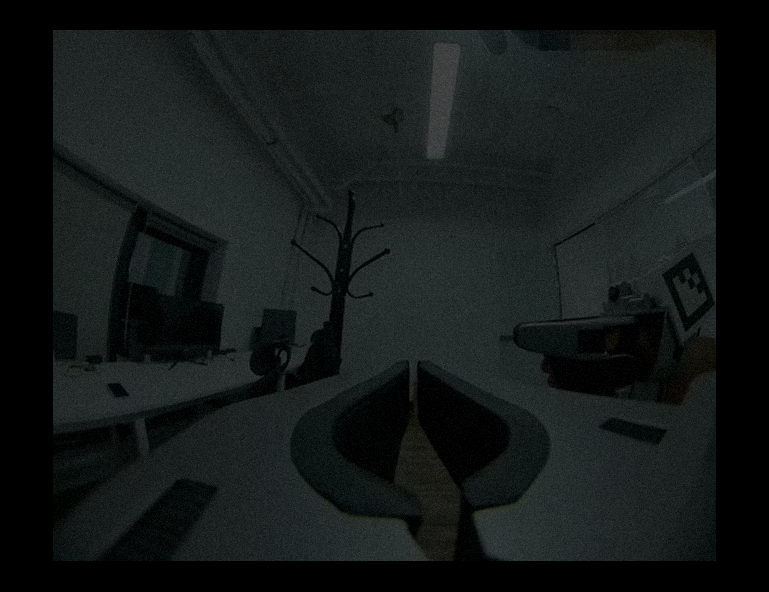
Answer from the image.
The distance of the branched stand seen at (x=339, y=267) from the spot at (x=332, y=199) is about 9.6 ft.
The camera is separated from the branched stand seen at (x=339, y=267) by 2.6 ft.
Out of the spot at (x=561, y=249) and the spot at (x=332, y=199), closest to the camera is the spot at (x=561, y=249).
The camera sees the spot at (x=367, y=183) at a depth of 10.5 ft.
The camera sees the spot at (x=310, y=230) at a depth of 10.4 ft.
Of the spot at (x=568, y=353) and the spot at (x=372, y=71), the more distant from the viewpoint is the spot at (x=372, y=71).
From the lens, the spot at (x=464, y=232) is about 9.6 ft away.
